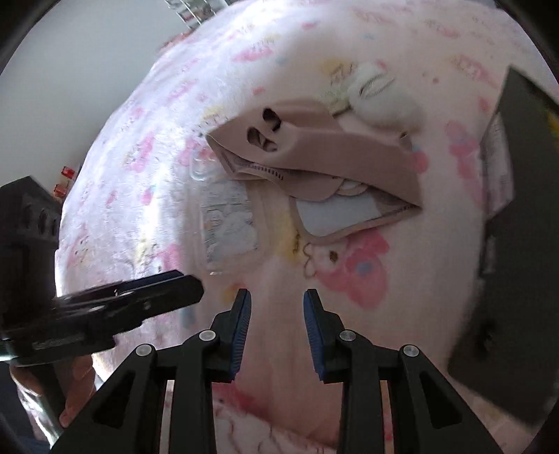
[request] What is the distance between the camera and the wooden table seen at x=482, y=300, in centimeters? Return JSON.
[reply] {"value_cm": null}
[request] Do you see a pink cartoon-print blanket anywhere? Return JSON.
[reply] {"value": true}
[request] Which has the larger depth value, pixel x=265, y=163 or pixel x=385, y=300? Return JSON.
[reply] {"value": "pixel x=265, y=163"}
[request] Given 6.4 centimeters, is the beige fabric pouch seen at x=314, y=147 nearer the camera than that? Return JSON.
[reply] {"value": false}
